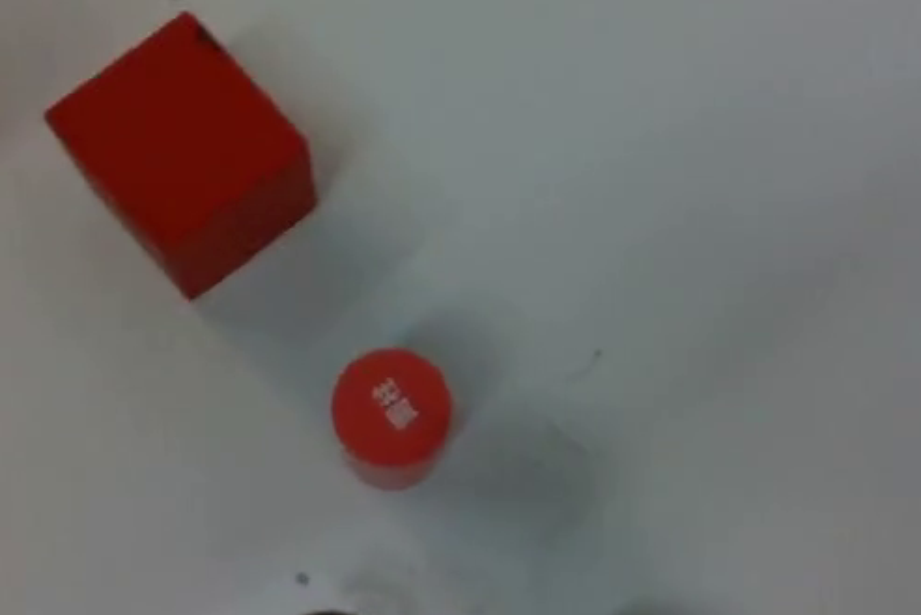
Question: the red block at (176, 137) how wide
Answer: approx. 48 millimeters

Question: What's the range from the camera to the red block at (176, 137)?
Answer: approx. 289 millimeters

